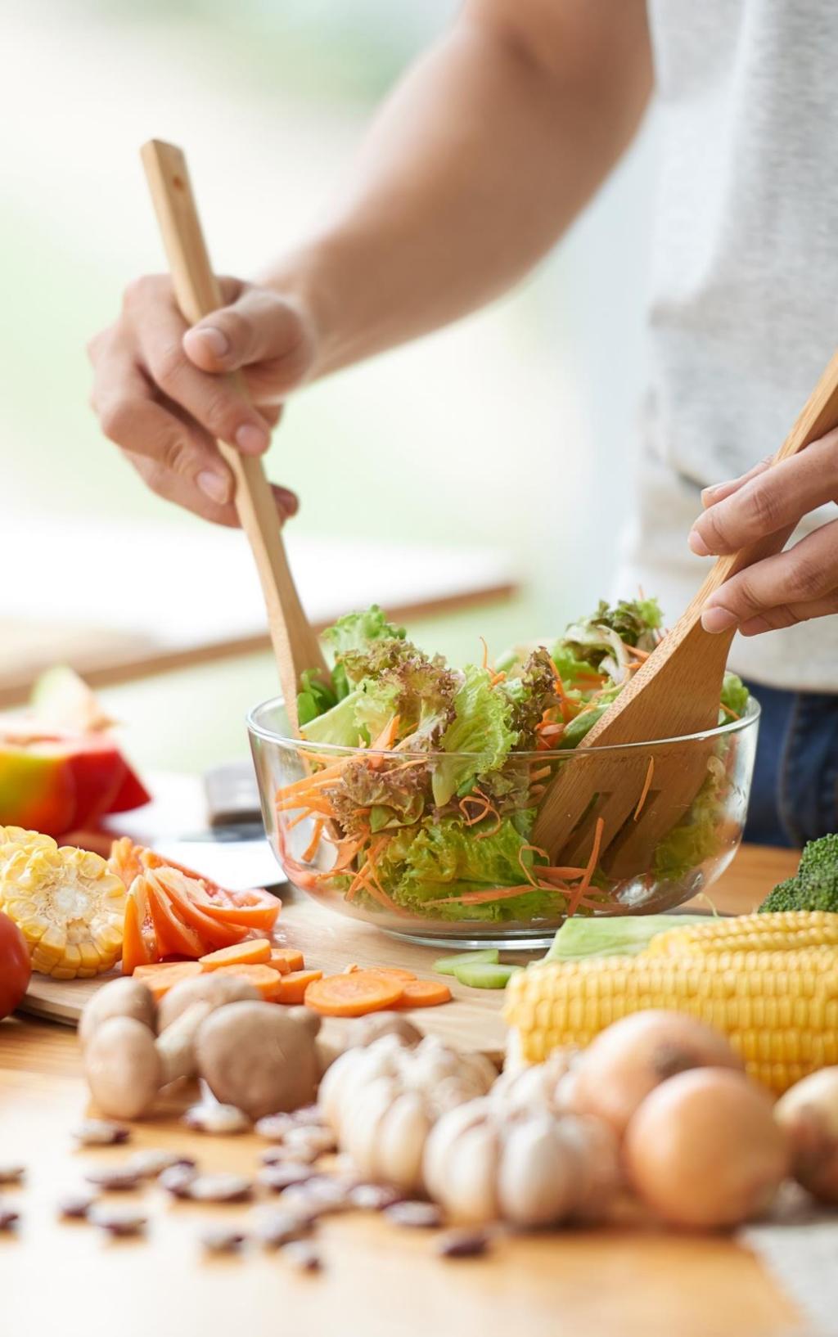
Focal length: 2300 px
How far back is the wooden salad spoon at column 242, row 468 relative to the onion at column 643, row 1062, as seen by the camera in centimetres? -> 42.5
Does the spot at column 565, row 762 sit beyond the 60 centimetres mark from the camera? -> yes
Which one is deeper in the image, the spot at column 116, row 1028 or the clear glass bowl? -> clear glass bowl
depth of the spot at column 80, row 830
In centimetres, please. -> 132.3
